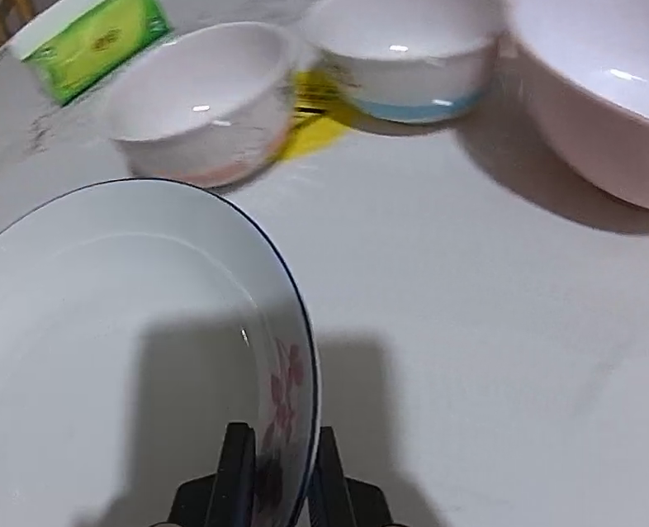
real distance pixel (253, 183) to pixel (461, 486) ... 19.3 cm
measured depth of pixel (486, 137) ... 26.9 cm
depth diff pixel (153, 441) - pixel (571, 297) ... -5.4 cm
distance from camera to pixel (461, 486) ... 16.5 cm
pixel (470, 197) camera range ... 24.5 cm
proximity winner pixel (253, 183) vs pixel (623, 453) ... Pixel (623, 453)
